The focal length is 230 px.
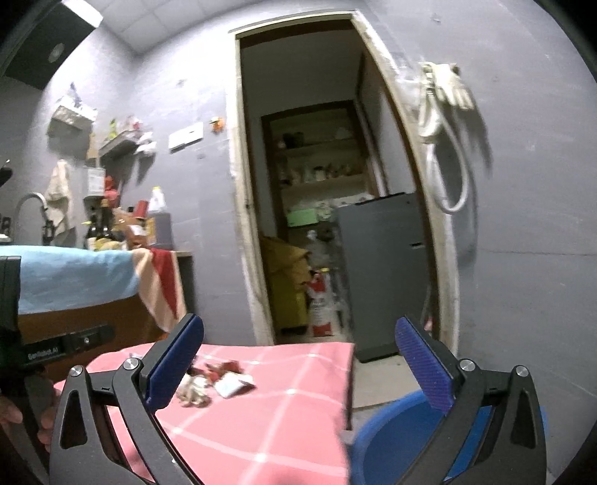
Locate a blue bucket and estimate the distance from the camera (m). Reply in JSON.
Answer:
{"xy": [392, 433], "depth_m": 0.250}

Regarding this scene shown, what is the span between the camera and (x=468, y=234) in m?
0.673

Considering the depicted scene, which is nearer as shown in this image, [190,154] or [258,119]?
[190,154]

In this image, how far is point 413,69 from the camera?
0.651 m

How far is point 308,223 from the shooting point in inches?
75.35

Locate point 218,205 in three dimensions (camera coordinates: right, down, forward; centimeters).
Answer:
(-29.3, -16.4, 81.6)

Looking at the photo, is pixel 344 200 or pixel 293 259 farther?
pixel 344 200

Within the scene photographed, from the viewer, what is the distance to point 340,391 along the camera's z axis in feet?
0.795

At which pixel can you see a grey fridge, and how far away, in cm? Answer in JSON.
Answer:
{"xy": [381, 272], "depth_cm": 109.3}

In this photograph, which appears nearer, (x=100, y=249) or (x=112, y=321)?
(x=112, y=321)

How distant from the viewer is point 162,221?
2.237ft

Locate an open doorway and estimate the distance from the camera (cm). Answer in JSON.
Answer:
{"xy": [321, 208], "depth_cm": 198.0}

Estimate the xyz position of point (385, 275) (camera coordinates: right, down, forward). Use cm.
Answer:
(44.8, 13.4, 109.1)

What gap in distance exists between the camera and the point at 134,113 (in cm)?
89.3

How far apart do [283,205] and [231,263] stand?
1.321 metres

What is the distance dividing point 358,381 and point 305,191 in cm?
162.8

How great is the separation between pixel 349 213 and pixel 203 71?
1.072 meters

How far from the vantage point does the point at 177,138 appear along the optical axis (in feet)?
2.743

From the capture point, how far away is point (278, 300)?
1.729 meters

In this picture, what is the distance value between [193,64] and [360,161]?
1624 mm
